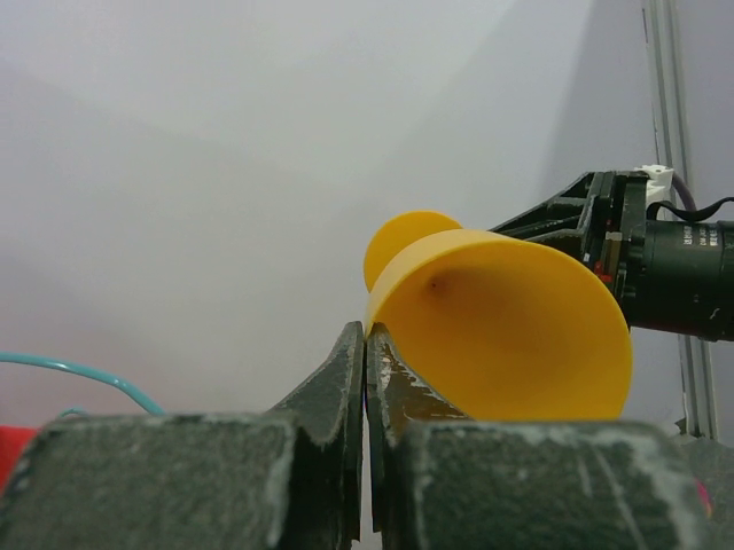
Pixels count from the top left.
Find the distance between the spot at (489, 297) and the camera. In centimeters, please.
17.4 cm
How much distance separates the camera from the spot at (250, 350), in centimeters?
51.4 cm
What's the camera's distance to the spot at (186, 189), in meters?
0.478 m
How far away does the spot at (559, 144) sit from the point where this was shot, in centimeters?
62.9 cm
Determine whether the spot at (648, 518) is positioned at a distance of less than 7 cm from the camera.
Yep
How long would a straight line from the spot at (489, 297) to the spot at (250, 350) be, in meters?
0.396 m
